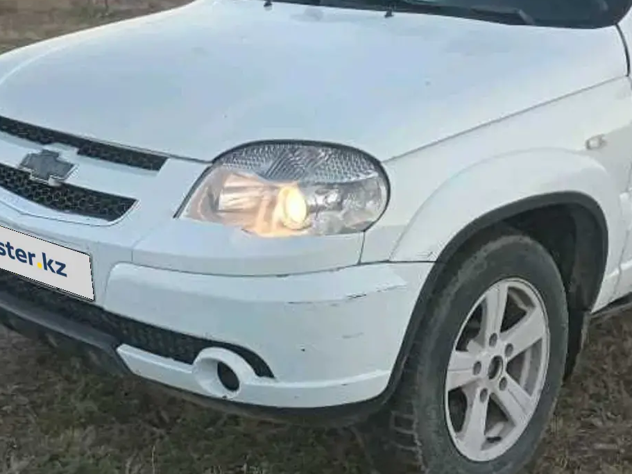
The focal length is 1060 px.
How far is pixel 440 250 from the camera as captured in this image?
2.71 meters

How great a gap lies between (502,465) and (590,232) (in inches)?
30.8

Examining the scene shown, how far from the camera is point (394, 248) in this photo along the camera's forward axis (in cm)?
263

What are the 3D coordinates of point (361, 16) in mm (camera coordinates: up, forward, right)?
(734, 3566, 153)

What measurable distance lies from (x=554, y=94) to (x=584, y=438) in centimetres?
128

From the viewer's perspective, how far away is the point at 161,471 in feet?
10.9

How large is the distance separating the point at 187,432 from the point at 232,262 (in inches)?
45.7

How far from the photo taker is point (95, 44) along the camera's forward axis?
11.5ft

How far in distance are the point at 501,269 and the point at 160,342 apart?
97 centimetres

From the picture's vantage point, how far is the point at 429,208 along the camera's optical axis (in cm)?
268

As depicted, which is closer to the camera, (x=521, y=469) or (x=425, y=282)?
(x=425, y=282)

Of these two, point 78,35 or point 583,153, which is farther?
point 78,35

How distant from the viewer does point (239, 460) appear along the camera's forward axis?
11.2 ft

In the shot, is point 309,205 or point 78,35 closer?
point 309,205

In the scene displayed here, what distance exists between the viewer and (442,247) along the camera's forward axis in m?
2.71

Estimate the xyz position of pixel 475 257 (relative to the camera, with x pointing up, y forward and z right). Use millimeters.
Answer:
(-55, 2885, 438)

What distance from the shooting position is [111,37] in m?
3.59

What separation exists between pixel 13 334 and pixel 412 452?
2.10 metres

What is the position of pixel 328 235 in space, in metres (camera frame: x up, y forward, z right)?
(0.00, 2.59, 0.03)

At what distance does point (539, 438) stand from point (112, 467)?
1349 millimetres

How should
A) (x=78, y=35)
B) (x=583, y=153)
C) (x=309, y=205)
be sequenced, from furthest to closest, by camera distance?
(x=78, y=35) > (x=583, y=153) > (x=309, y=205)

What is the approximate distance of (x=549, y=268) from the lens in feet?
10.4

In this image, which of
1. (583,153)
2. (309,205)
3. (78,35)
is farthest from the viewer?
(78,35)
